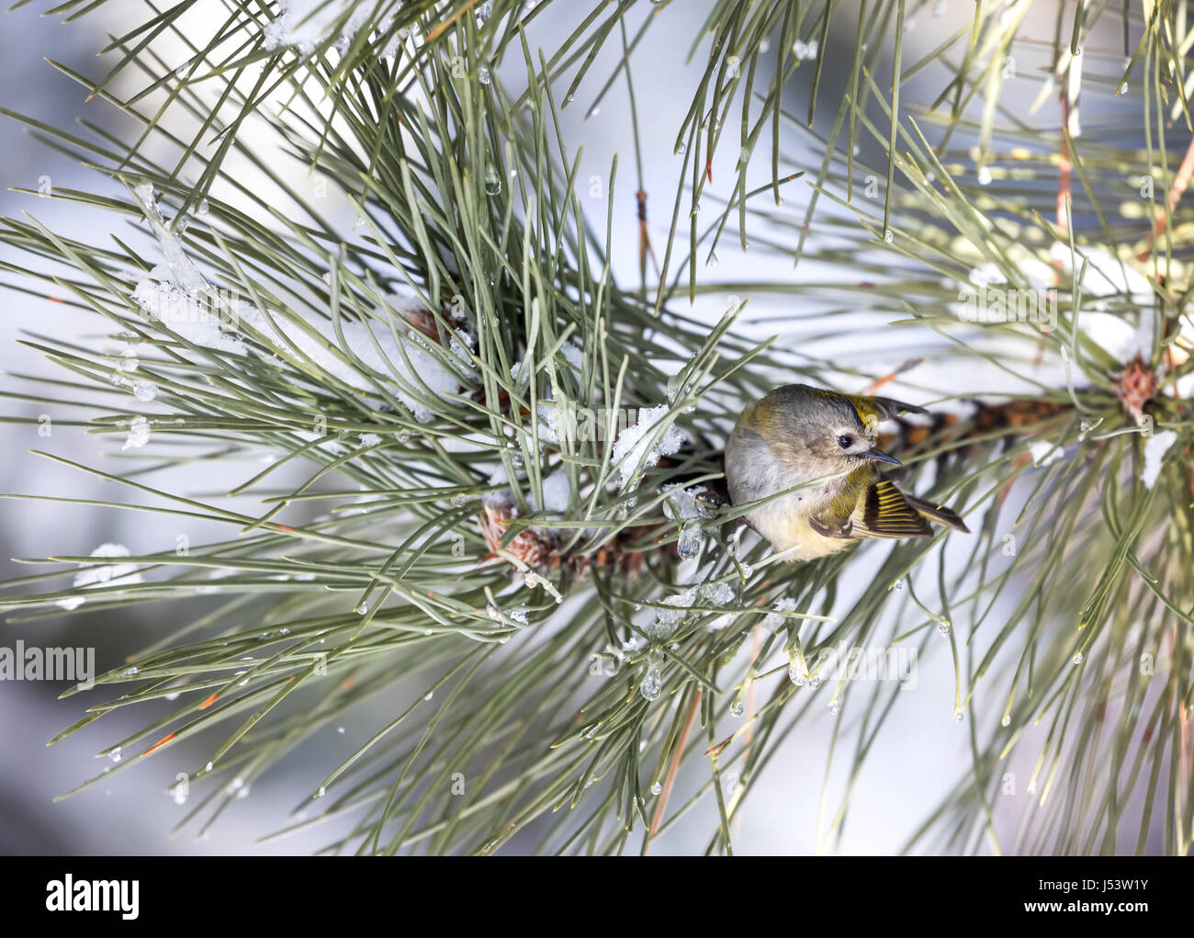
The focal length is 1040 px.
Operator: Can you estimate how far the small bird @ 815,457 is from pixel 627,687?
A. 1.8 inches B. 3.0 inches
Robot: B
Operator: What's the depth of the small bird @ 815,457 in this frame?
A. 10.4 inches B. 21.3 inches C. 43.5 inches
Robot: A
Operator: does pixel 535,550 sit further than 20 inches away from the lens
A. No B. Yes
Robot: A
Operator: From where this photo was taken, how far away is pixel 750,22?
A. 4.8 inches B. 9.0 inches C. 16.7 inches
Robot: B
